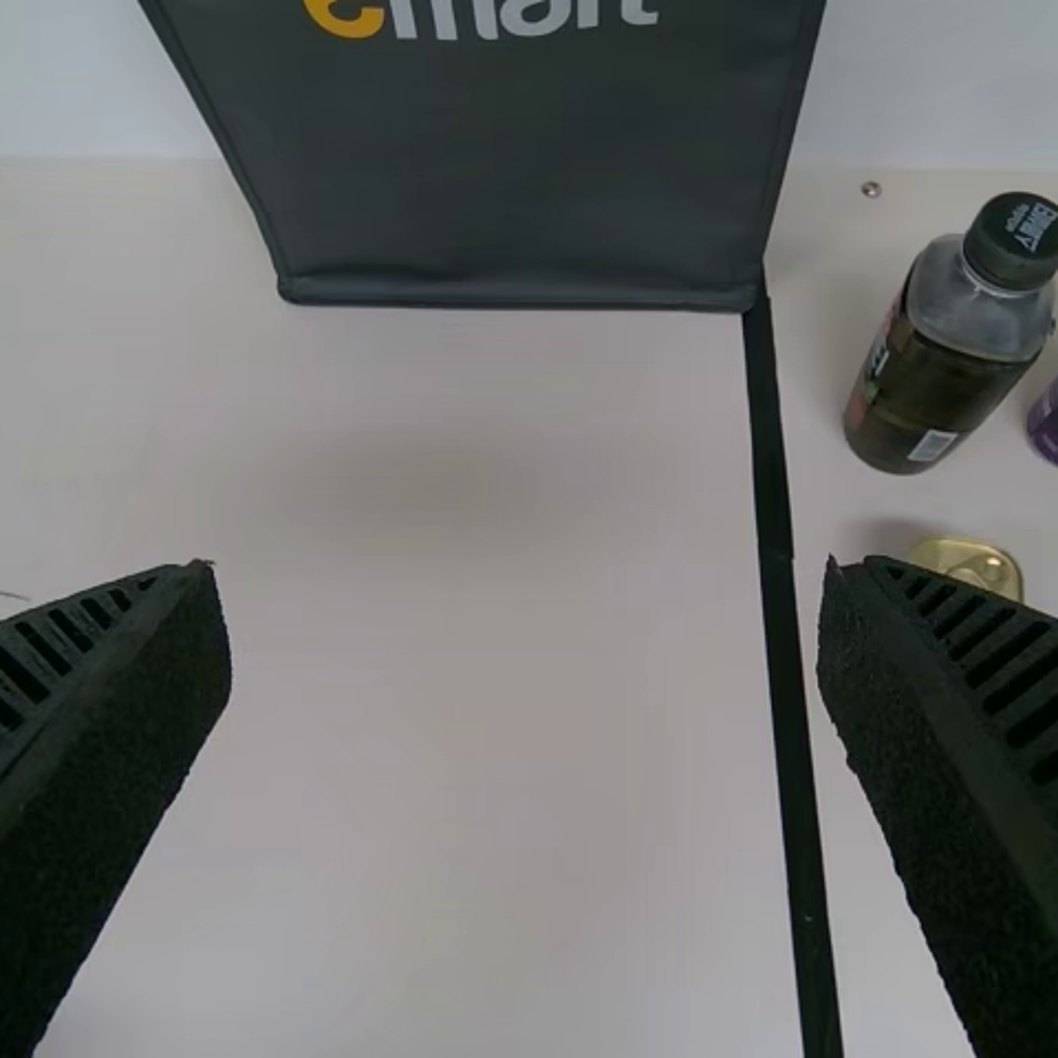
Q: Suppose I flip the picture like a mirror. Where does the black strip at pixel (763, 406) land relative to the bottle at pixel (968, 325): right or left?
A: right
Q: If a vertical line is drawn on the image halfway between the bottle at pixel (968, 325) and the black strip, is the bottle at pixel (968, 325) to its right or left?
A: right
